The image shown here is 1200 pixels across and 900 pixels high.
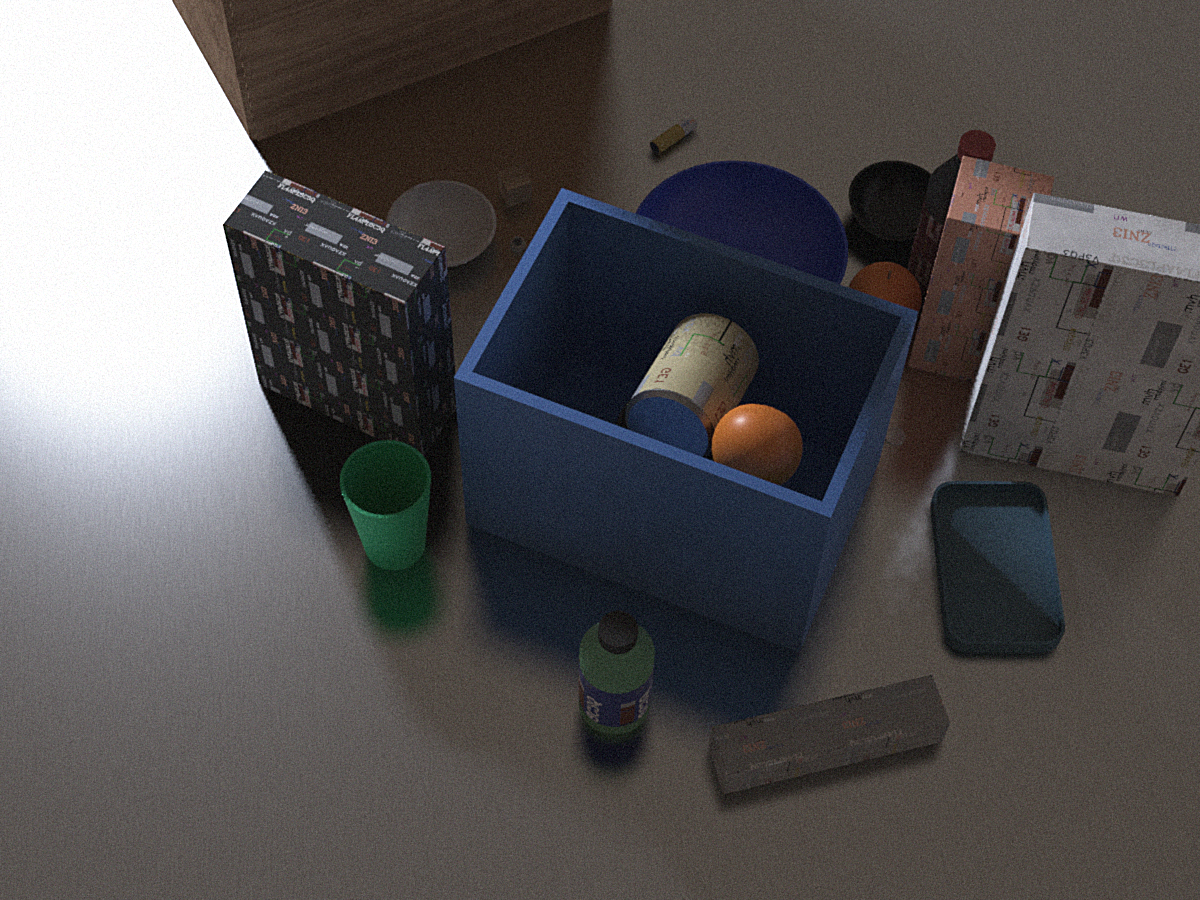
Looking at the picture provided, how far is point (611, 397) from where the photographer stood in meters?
1.73

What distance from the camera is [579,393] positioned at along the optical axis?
172.9 cm

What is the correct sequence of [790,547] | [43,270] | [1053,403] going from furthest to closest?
[43,270] > [1053,403] > [790,547]

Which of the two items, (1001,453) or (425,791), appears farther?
(1001,453)

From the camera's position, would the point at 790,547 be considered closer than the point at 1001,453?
Yes

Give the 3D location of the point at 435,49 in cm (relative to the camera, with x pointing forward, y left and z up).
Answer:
(190.0, 15.9, 38.7)

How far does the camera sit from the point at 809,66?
1942mm

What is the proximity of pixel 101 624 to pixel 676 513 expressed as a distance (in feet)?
1.59

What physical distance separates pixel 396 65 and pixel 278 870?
79.6 cm

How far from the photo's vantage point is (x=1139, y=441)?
163.3 cm

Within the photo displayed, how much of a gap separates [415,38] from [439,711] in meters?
0.68

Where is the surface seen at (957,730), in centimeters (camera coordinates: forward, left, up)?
(156.8, -28.5, -22.4)

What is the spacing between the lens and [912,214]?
184.1 cm

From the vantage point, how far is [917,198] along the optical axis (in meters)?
1.85

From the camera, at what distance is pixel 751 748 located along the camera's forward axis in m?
1.51

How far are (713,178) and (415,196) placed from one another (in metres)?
0.28

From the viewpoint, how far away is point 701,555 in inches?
60.57

